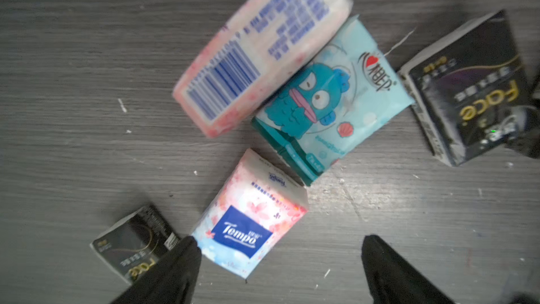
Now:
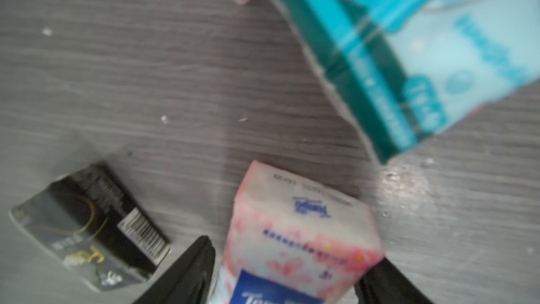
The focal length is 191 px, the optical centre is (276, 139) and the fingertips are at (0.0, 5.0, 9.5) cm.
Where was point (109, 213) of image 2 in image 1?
[159, 236]
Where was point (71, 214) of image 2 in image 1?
[140, 237]
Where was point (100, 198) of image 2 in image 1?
[153, 226]
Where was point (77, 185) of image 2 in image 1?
[141, 219]
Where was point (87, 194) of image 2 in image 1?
[147, 224]
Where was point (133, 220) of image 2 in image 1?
[172, 240]
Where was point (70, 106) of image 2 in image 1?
[135, 171]
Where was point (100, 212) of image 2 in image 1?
[155, 235]
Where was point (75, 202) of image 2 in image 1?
[141, 230]
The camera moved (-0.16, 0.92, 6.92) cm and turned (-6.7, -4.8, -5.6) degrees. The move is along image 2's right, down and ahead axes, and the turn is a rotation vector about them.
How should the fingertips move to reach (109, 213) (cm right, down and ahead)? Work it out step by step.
Same point in image 1: (159, 236)
Lens distortion: small
With the camera's turn undone = (159, 236) rotated by (6.7, 4.8, 5.6) degrees = (178, 196)
Parallax in x = 178 - 109 = 69 px
Pixels from centre = 178 - 276 = -98 px
Depth = (focal length * move right - pixels from centre * move ahead) / parallax = (191 * (-0.16) - (-98) * 6.92) / 69 = (-30.56 - (-678.16)) / 69 = 647.6 / 69 = 9.4 cm
Right of the camera ≈ -8.3 cm
Down from the camera ≈ 3.4 cm
From the fingertips = (right, down, depth) - fingertips = (-8.3, 3.4, 9.4) - (0.0, 5.0, 9.5) = (-8.3, -1.6, -0.1) cm
Is that point where the fingertips would close? no
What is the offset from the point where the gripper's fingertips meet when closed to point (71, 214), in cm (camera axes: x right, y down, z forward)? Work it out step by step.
Same point in image 1: (140, 237)
Lens distortion: small
With the camera's turn undone = (140, 237) rotated by (6.7, 4.8, 5.6) degrees = (161, 195)
Parallax in x = 161 - 71 = 90 px
Pixels from centre = 161 - 276 = -115 px
Depth = (focal length * move right - pixels from centre * move ahead) / parallax = (191 * (-0.16) - (-115) * 6.92) / 90 = (-30.56 - (-795.8)) / 90 = 765.24 / 90 = 8.5 cm
Right of the camera ≈ -9.1 cm
Down from the camera ≈ 3.1 cm
From the fingertips = (right, down, depth) - fingertips = (-9.1, 3.1, 8.5) - (0.0, 5.0, 9.5) = (-9.1, -1.9, -1.0) cm
Is that point where the fingertips would close? no
